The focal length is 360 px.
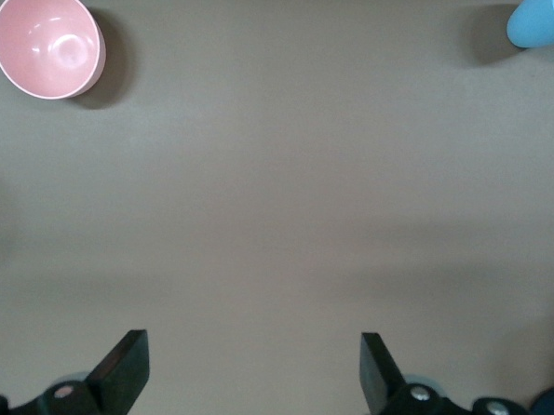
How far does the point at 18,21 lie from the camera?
0.465 metres

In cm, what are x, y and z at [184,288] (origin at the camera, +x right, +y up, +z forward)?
(-14.1, -12.5, 55.3)

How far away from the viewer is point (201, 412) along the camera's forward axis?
58.5 cm

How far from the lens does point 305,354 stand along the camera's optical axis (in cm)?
56.2

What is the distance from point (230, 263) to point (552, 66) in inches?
20.85

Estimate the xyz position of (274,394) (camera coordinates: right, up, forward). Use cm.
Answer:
(-0.4, -30.2, 57.5)

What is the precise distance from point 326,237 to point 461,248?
0.201 m

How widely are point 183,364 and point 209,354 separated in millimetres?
46

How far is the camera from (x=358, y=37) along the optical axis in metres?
0.489

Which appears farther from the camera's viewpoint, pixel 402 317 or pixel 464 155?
pixel 402 317

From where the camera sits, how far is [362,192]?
0.519 m

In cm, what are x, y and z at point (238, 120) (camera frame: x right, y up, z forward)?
(-5.4, 12.2, 50.8)

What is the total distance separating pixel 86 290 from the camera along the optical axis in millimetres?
560

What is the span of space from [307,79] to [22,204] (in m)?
0.461

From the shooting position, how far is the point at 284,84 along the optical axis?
1.639ft

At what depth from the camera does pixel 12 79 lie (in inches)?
18.21

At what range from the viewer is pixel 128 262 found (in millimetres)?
550

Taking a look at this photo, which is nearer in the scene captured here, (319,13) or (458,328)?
(319,13)

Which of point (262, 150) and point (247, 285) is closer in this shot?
point (262, 150)

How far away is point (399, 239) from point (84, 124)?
48.9 centimetres

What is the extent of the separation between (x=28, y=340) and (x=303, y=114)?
558mm
